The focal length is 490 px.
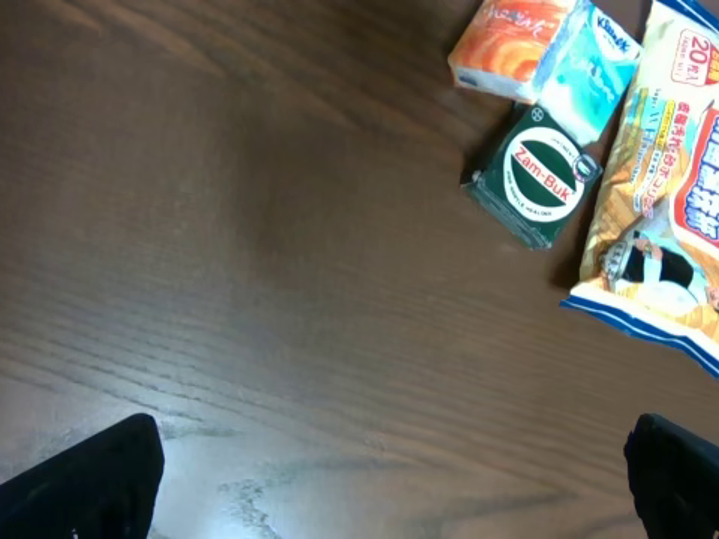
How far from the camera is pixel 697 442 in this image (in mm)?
74

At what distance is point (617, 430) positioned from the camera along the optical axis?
32.1cm

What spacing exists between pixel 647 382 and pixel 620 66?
0.212m

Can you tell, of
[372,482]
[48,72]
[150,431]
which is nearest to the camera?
[150,431]

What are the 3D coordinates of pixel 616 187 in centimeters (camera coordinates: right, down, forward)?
(15.8, -5.0, 28.9)

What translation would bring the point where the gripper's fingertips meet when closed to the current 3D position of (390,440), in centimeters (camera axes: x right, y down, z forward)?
(1.3, 6.8, 19.2)

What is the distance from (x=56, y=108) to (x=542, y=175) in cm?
26.2

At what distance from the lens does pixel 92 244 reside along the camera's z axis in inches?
9.97

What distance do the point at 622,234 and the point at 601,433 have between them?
5.41 inches

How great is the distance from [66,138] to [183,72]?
6.7 centimetres

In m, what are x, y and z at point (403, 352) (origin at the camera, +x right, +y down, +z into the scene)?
(0.027, 0.049, 0.288)

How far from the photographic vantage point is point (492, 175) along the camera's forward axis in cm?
27.5

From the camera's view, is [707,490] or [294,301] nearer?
[707,490]

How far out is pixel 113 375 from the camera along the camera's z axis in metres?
0.255

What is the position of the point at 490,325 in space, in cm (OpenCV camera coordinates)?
(8.2, 3.5, 30.0)

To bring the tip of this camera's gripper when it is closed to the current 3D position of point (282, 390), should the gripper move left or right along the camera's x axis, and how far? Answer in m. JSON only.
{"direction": "left", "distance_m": 0.048}

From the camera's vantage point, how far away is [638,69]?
30.0 cm

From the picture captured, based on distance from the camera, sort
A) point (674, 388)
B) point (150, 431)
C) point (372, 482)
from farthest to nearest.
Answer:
point (674, 388) → point (372, 482) → point (150, 431)

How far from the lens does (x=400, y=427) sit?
0.945 ft

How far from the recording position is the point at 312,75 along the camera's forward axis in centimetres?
27.6

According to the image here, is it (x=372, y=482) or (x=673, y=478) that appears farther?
(x=372, y=482)

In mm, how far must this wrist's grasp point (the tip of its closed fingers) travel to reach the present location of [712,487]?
54

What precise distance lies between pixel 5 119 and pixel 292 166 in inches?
5.47

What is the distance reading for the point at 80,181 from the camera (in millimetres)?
252

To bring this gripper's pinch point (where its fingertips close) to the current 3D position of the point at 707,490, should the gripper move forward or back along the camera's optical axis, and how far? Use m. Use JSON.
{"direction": "back", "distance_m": 0.027}

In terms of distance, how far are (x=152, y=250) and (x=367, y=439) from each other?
0.159 m

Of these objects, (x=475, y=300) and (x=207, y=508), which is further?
(x=475, y=300)
